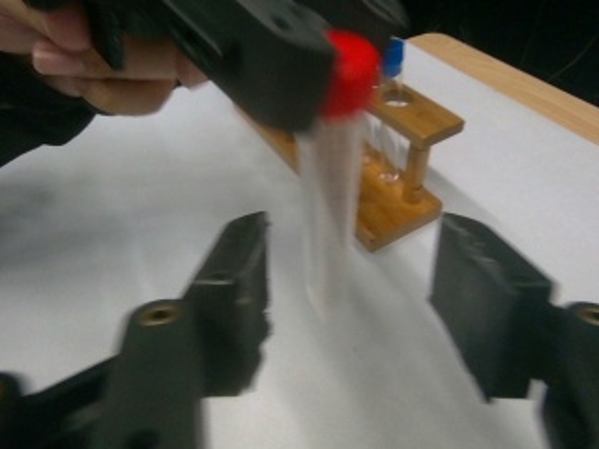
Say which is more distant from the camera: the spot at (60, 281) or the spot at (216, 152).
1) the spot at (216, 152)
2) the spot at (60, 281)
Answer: 1) the spot at (216, 152)
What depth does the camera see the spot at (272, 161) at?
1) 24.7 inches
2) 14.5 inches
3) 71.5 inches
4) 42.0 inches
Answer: 2) 14.5 inches
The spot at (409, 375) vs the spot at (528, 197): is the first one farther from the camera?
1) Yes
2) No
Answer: 2) No
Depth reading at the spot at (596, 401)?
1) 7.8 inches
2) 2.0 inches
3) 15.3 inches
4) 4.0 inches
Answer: 2) 2.0 inches
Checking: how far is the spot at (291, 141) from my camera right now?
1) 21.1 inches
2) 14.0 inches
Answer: 2) 14.0 inches
